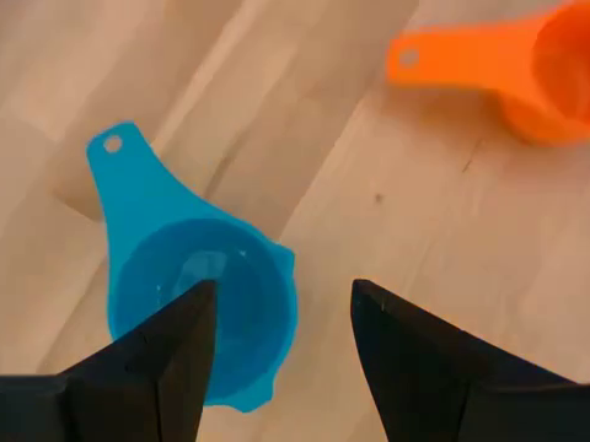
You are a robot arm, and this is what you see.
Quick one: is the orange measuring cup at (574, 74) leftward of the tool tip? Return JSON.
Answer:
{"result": false}
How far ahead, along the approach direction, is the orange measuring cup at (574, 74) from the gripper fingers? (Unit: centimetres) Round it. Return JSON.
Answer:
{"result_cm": 14}
